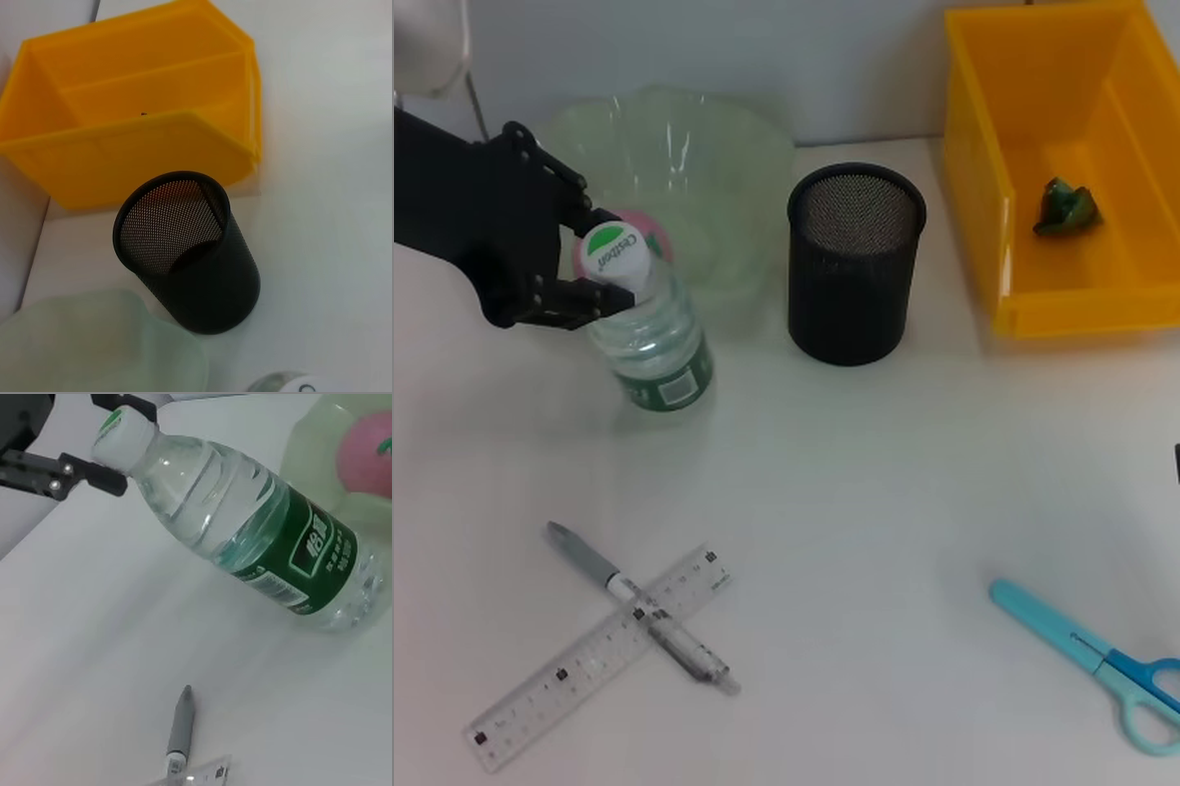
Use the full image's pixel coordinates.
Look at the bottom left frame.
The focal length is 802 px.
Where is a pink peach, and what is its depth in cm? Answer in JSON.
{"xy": [372, 453], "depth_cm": 50.9}
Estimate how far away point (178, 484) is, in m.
0.41
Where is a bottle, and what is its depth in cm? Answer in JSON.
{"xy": [269, 539], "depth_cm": 41.9}
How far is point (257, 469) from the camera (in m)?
0.43
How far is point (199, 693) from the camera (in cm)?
50.8
